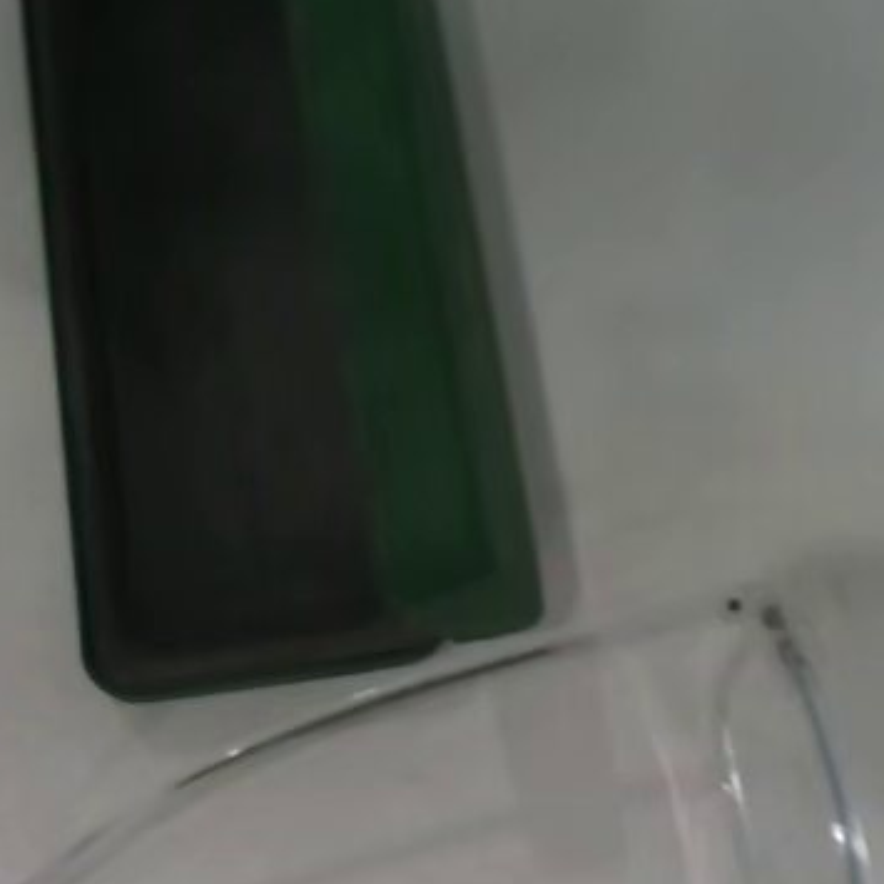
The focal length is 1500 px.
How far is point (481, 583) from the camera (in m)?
0.224
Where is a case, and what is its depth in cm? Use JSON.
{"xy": [210, 307], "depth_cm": 30.3}
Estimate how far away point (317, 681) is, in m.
0.291
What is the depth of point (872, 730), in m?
0.304
